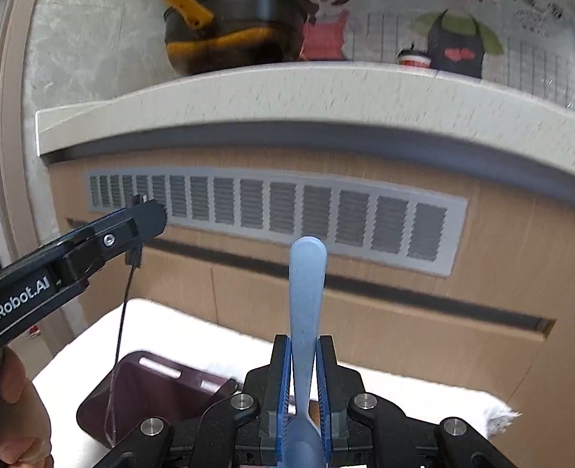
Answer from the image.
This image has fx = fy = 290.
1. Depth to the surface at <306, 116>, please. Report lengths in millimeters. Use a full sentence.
The depth of the surface at <306, 116> is 249 millimeters.
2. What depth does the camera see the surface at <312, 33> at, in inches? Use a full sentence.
The surface at <312, 33> is at a depth of 28.8 inches.
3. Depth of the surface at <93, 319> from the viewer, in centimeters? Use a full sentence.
The depth of the surface at <93, 319> is 64.1 centimeters.
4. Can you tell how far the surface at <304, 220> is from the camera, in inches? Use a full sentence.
The estimated depth of the surface at <304, 220> from the camera is 12.2 inches.
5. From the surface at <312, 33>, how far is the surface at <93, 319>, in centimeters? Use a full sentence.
In the real scene, the surface at <312, 33> and the surface at <93, 319> are separated by 100.7 centimeters, point to point.
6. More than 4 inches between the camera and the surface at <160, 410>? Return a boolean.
True
